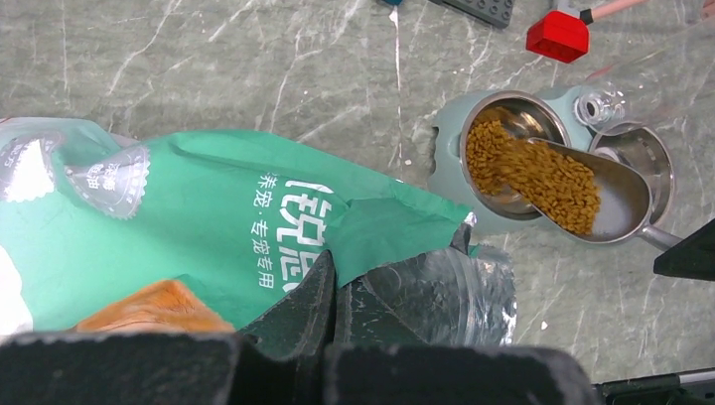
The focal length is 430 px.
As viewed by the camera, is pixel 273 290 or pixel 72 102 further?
pixel 72 102

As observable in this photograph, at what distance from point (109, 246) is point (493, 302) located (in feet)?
0.65

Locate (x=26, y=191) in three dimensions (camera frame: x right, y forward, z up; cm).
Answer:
(-18.6, 23.9, 0.6)

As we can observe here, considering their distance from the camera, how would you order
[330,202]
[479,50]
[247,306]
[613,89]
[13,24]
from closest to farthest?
[330,202] < [247,306] < [13,24] < [613,89] < [479,50]

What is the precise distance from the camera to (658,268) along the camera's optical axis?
1.105 feet

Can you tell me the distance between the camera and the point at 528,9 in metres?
0.53

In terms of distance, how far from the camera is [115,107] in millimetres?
384

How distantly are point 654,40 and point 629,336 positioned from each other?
39.9 centimetres

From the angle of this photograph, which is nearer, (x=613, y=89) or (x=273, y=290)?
(x=273, y=290)

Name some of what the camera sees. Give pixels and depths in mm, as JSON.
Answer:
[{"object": "metal scoop", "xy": [621, 208], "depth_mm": 369}, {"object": "teal-and-white pouch", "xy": [218, 208], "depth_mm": 193}, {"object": "pet food", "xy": [535, 175], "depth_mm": 413}, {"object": "twin bowl dish", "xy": [448, 149], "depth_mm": 431}]

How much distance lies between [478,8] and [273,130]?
0.27 metres

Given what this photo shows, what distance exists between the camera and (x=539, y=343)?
48.1 cm

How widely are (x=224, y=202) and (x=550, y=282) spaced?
0.42 meters

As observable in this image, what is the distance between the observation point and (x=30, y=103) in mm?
365

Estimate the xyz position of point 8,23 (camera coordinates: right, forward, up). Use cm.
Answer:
(-29.8, 36.7, 15.3)

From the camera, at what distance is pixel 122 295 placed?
0.757 ft

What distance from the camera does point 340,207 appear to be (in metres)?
0.17

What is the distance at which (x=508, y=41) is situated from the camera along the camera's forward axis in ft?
1.68
